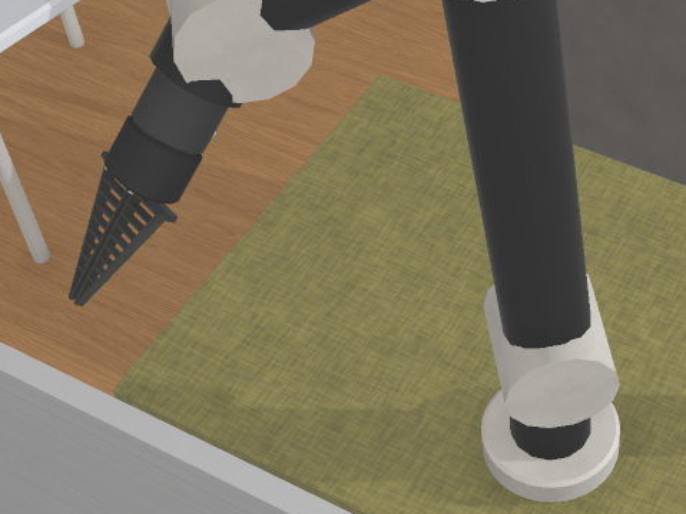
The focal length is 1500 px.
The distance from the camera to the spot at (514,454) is 1.44 metres.
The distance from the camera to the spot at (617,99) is 2.10 metres.
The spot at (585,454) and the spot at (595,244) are 0.30 metres apart.
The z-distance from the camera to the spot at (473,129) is 1.11 metres.
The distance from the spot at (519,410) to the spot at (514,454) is 0.12 metres.
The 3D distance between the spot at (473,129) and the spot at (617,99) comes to 1.04 metres.
